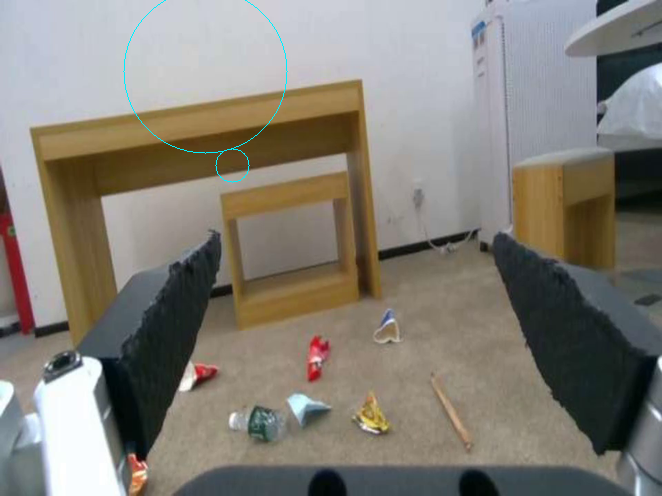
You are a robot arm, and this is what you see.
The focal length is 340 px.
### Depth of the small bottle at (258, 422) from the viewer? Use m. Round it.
0.8 m.

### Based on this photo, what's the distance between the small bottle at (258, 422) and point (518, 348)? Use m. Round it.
0.8 m.

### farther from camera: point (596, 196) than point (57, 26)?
No.

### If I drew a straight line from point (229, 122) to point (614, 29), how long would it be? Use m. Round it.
1.5 m.

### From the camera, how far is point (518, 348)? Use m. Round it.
1.0 m.

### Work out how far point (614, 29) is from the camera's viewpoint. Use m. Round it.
1.1 m.

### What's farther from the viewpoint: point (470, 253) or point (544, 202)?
Point (470, 253).

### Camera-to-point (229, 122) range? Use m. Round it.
1.5 m.

